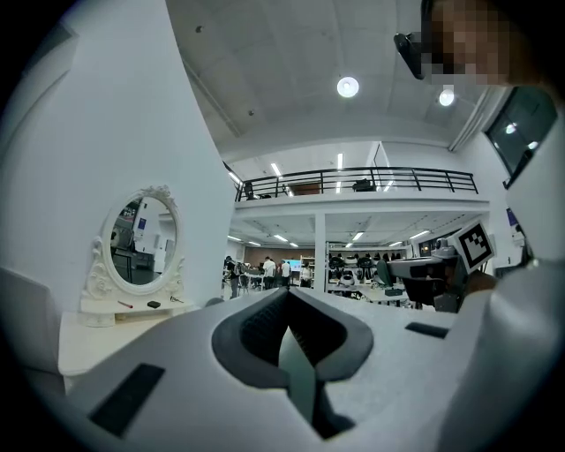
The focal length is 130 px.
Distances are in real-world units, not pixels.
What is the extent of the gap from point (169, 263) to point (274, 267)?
5.057 m

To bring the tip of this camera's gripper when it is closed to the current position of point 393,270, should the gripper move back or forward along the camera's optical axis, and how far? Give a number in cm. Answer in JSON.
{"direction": "forward", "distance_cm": 8.1}

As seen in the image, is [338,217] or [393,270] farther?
[338,217]

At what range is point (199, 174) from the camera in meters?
1.005

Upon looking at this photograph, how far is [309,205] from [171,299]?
9.668 ft

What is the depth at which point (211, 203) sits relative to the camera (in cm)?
117.7

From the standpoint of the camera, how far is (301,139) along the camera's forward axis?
12.618 ft

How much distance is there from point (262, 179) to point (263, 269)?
3.635 metres

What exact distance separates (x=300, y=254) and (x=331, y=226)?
8.407 ft

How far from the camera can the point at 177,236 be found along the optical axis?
834mm

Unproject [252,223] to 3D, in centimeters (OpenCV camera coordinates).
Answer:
(-105.4, 4.2, 443.0)

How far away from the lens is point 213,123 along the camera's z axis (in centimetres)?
382.2

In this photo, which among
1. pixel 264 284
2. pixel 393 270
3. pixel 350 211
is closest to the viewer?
pixel 393 270

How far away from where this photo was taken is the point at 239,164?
17.628 ft

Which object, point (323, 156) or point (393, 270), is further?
point (323, 156)

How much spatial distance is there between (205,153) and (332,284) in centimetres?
313.5

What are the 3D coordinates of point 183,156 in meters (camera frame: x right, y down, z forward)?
(-0.786, -0.514, 0.829)

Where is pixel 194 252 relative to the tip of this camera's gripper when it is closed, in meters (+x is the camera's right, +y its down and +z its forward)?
(-0.754, 0.193, 0.867)

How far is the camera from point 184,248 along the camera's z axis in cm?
88.4

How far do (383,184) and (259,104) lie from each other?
4.288 meters

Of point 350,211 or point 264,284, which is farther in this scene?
point 264,284

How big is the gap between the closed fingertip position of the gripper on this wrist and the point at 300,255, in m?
6.133

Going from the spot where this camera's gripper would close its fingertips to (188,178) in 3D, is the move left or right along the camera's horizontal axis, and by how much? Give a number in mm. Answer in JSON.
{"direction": "left", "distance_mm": 771}

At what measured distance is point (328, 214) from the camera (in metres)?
2.946

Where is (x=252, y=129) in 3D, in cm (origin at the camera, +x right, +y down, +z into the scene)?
(-112.3, -327.4, 404.8)

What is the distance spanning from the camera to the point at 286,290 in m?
0.103

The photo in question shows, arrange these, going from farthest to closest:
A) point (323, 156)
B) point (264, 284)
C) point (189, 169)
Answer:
1. point (264, 284)
2. point (323, 156)
3. point (189, 169)
